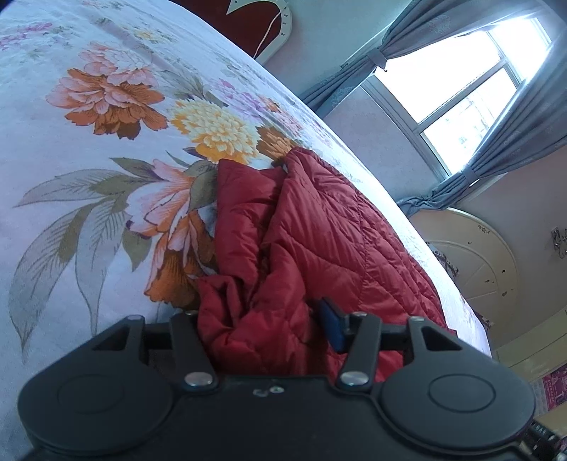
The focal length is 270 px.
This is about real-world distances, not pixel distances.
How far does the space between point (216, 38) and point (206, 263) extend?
59.7cm

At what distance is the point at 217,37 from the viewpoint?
0.496 m

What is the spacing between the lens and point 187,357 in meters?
0.071

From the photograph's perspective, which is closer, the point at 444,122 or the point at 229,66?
the point at 229,66

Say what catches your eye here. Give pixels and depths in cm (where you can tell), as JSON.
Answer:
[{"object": "floral bed", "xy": [71, 177], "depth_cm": 11.4}, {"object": "floral bedspread", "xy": [106, 142], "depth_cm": 14.4}, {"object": "window", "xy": [471, 96]}]

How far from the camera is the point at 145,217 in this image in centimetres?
14.4

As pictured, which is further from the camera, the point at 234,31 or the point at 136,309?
the point at 234,31

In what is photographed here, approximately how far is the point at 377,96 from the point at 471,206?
94.7cm

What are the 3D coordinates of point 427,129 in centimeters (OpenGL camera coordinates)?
(90.9, 67.5, -130.6)

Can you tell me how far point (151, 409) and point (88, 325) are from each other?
0.072 metres

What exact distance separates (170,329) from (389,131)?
1.598 m

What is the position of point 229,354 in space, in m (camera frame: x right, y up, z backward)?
(-0.018, -0.043, -0.093)

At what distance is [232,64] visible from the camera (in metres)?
0.426

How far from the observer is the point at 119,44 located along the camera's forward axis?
216mm

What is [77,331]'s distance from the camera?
86 millimetres

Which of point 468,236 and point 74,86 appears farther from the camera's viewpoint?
point 468,236

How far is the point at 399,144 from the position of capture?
137.8 cm

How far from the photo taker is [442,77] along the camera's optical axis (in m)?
1.085
